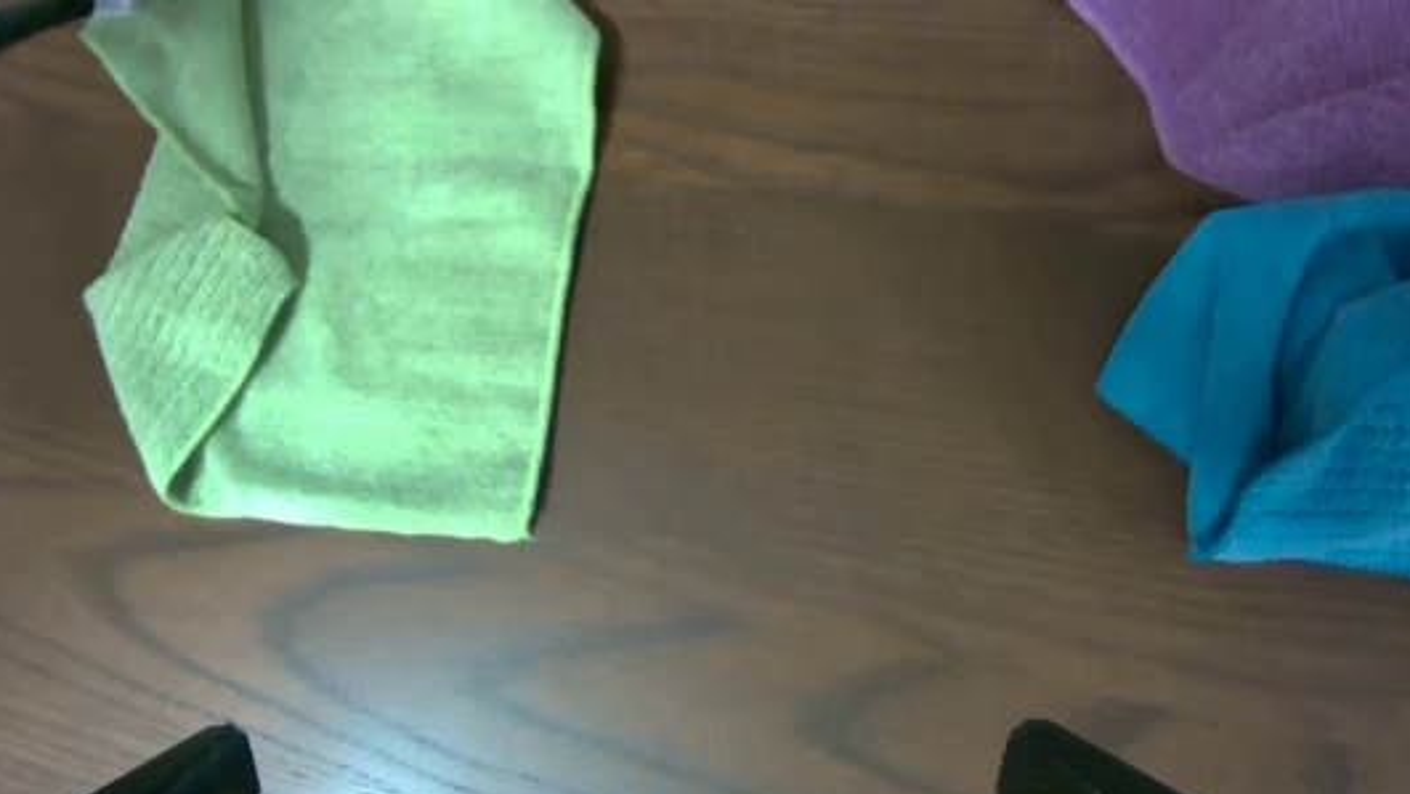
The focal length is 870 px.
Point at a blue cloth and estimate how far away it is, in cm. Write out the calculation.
Pixel: (1289, 370)
Edge pixels: (1286, 203), (1286, 558)
Size in the image = 558 - 203 = 355 px
Actual size ≈ 11.9 cm
Distance = focal length · actual size / size in the image = 870 · 11.9 / 355 = 29.2 cm
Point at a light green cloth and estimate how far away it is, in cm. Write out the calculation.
Pixel: (325, 304)
Edge pixels: (107, 270), (569, 270)
Size in the image = 569 - 107 = 462 px
Actual size ≈ 21.3 cm
Distance = focal length · actual size / size in the image = 870 · 21.3 / 462 = 40.1 cm
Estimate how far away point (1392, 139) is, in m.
0.284
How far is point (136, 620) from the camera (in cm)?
39.1
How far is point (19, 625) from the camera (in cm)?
40.1
